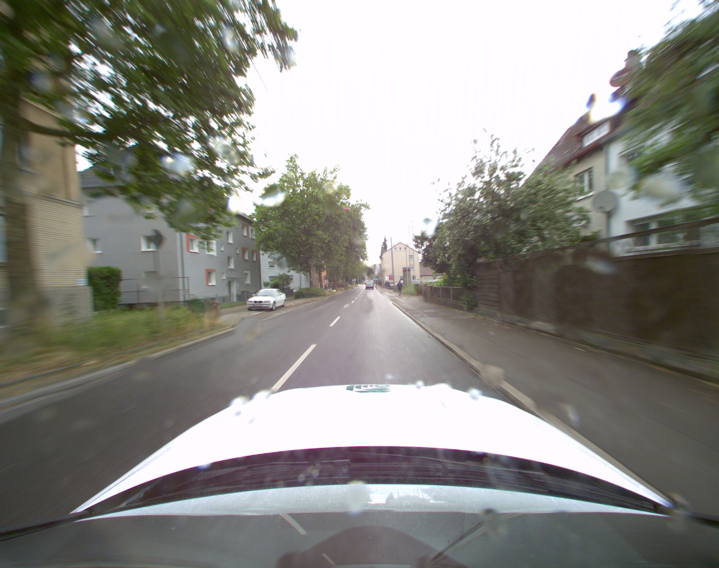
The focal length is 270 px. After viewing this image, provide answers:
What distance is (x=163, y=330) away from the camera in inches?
282

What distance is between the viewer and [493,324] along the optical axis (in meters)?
8.27

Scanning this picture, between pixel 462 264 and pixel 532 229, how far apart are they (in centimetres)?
283

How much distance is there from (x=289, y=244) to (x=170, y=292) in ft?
36.4

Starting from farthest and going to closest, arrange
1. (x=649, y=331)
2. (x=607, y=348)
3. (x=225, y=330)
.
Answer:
(x=225, y=330), (x=607, y=348), (x=649, y=331)

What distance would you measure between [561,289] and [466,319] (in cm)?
364

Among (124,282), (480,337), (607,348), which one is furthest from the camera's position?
(124,282)

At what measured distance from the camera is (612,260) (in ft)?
15.5

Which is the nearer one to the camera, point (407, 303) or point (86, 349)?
point (86, 349)

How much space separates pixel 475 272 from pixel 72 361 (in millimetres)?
11478

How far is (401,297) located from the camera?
1061 inches

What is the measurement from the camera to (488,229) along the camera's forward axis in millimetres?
9770

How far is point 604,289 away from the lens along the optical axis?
4.95 meters

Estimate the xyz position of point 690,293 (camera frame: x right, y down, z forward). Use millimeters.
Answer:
(4386, 140, 3621)

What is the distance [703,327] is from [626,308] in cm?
106

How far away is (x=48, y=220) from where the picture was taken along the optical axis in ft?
32.6

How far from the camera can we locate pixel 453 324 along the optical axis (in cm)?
881

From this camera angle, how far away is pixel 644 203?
34.4 ft

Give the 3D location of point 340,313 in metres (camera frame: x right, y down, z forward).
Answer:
(-1.26, 1.60, 14.14)

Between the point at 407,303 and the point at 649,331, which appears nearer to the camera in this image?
the point at 649,331

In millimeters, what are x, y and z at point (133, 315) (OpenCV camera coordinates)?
(-14283, 2000, 16620)

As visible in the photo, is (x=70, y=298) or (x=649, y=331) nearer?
(x=649, y=331)

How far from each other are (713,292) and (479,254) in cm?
706
